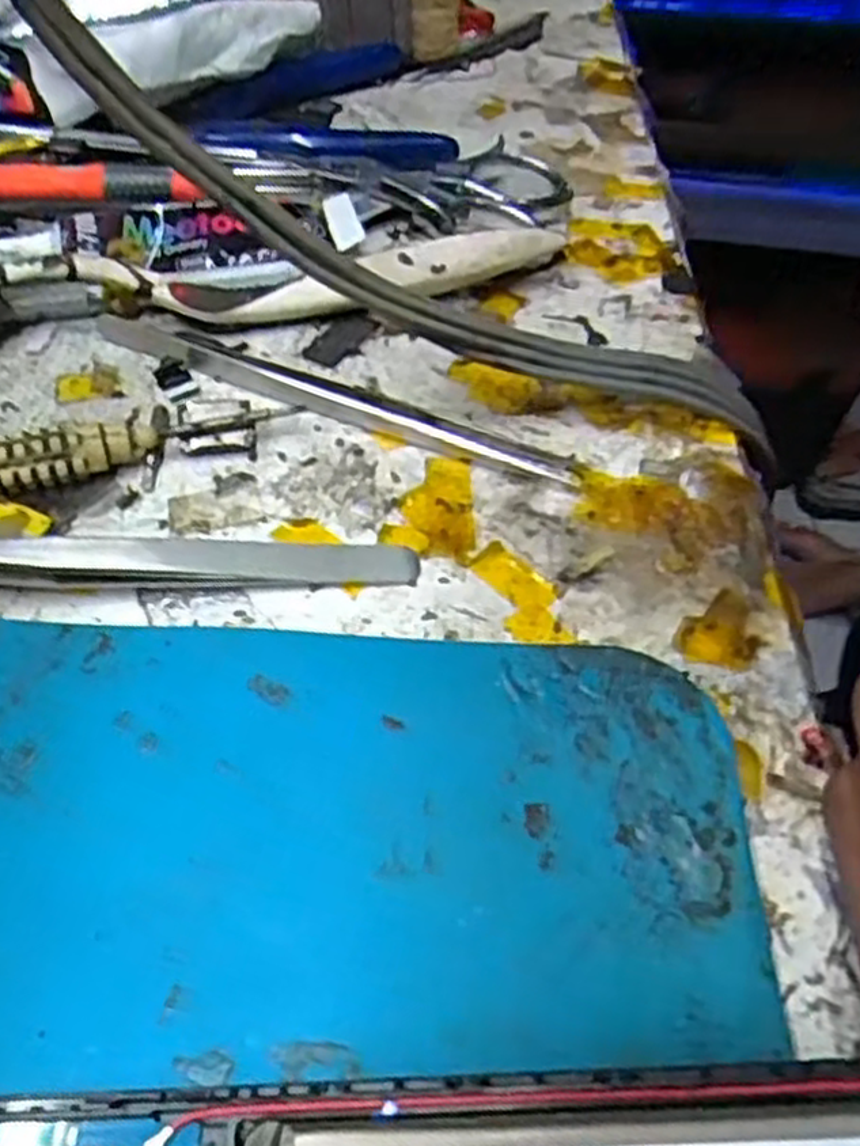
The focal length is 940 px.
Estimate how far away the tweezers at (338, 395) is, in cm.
23.7
